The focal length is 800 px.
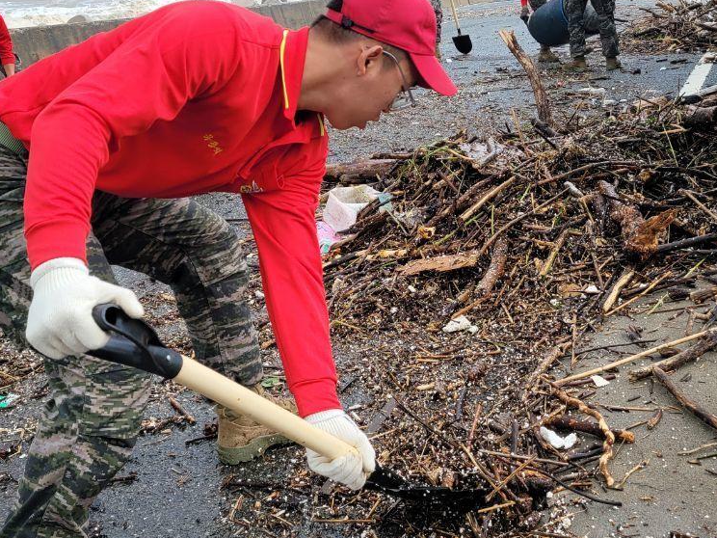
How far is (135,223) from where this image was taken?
2.78 metres

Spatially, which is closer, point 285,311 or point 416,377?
point 285,311

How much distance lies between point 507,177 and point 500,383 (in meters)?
2.02

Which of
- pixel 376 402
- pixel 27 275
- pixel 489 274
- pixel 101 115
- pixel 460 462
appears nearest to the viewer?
pixel 101 115

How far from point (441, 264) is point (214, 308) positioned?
5.63 feet

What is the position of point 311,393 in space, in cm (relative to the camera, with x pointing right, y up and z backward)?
(-15, -39, -253)

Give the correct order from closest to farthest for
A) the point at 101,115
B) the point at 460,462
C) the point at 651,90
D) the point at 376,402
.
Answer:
the point at 101,115 → the point at 460,462 → the point at 376,402 → the point at 651,90

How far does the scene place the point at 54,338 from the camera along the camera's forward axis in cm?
184

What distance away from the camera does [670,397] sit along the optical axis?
3120 mm

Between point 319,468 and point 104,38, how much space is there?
4.63 feet

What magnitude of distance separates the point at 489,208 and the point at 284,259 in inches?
98.7

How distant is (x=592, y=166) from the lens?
5049 millimetres

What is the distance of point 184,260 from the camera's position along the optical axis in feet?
9.74

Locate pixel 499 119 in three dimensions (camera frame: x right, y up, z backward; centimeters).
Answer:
(153, 162, -852)

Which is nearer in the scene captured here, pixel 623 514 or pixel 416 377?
pixel 623 514

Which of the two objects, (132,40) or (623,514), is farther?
(623,514)

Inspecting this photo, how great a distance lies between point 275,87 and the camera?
2290mm

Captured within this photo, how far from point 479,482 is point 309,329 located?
2.72ft

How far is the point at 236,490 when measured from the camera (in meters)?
3.07

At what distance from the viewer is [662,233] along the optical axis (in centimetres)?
427

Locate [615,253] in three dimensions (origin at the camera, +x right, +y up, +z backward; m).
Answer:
(1.41, 0.09, -4.35)

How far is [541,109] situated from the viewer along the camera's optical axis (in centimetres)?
627

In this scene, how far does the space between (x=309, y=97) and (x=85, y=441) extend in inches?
45.7
